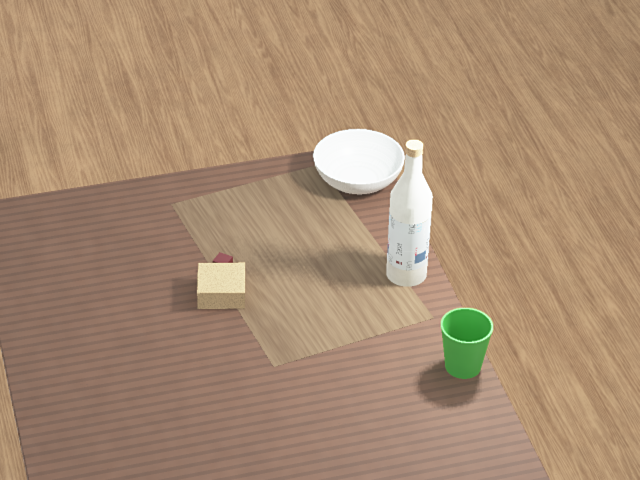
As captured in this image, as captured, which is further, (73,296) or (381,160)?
(381,160)

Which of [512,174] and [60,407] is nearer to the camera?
[60,407]

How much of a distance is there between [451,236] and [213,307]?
59.61 inches

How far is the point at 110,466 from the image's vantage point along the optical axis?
2.929 m

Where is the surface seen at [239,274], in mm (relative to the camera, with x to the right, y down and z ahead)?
(-148, 64, 3248)

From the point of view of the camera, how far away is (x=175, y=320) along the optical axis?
320.9cm

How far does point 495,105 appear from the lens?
5.100 m

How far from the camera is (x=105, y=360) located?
312.5cm

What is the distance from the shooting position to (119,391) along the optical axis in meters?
3.065

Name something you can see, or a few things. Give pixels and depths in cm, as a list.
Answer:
- bowl (358, 160): 357.3 cm
- box (221, 286): 322.1 cm

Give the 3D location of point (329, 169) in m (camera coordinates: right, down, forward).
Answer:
(0.019, -0.142, 3.541)

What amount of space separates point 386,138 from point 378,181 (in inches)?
5.84

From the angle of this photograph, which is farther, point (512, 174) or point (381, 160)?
point (512, 174)

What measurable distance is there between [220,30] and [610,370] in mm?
1785

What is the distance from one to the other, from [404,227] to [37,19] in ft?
8.270

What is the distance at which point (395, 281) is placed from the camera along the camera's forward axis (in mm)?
3291

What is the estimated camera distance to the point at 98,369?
122.31 inches

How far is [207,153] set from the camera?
16.075 feet
